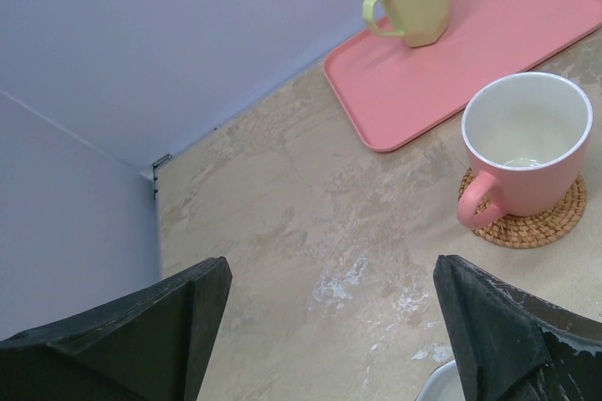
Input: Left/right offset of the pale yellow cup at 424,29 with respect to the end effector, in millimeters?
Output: About 97 mm to the right.
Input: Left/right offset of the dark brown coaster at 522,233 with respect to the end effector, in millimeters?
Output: About 156 mm to the right.
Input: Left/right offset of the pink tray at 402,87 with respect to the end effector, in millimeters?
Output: About 71 mm to the right.
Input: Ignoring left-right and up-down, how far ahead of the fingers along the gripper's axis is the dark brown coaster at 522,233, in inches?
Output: 4.3 in more.
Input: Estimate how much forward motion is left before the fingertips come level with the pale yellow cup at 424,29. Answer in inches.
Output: It's 14.7 in.
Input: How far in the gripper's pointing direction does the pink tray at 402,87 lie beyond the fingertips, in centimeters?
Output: The pink tray at 402,87 is 33.2 cm ahead.
